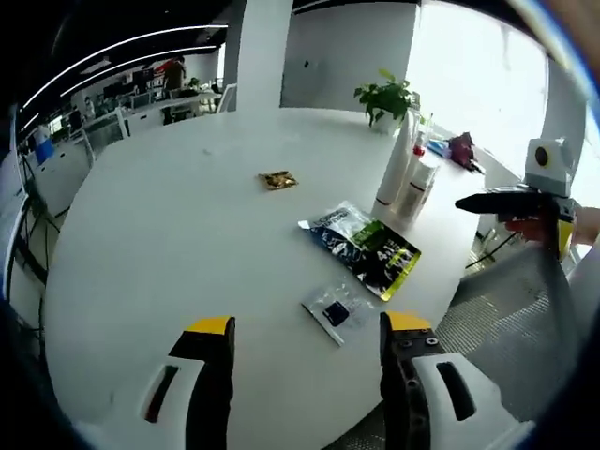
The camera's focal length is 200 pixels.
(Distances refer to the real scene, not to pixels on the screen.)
<question>How much is the distance from pixel (432, 336) to pixel (376, 200)?</question>
<answer>About 270 mm.</answer>
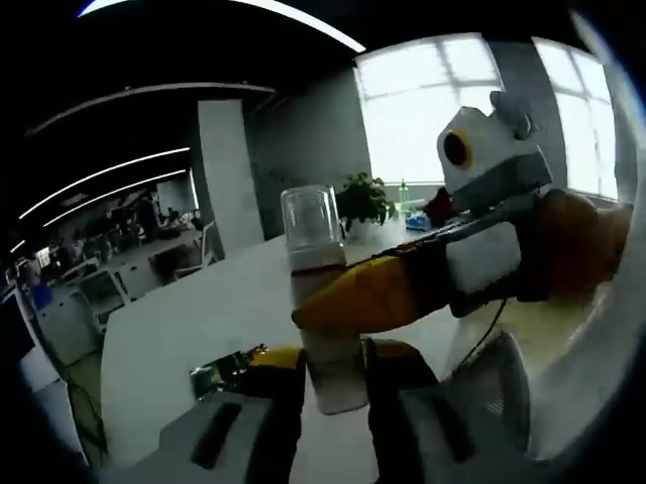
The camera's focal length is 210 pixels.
<question>How much is the distance from pixel (263, 106) to pixel (239, 215)?</question>
<answer>About 2078 mm.</answer>
